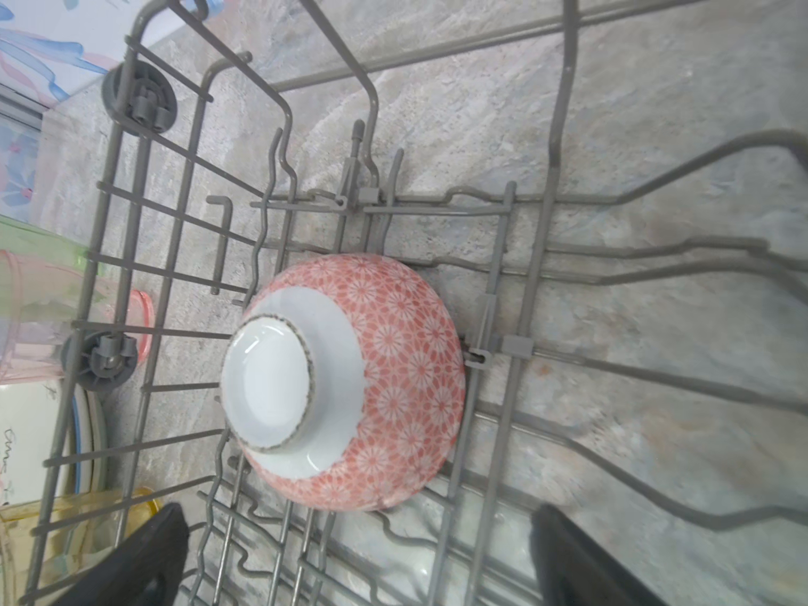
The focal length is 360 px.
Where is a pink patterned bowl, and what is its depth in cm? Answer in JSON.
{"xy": [373, 381], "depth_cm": 12.6}
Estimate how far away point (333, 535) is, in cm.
18.7
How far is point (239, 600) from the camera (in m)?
0.217
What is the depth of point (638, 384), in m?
0.126
